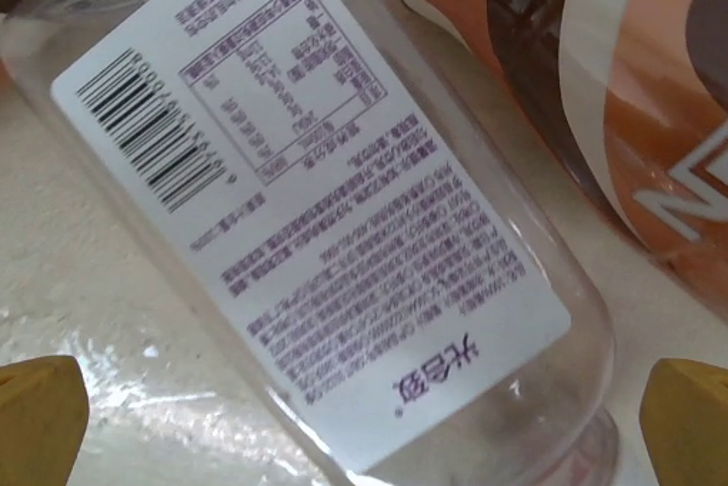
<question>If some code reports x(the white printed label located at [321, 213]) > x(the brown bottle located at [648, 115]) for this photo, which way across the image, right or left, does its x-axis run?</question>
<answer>left</answer>
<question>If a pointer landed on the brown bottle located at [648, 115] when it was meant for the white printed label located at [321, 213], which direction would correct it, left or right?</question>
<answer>left</answer>
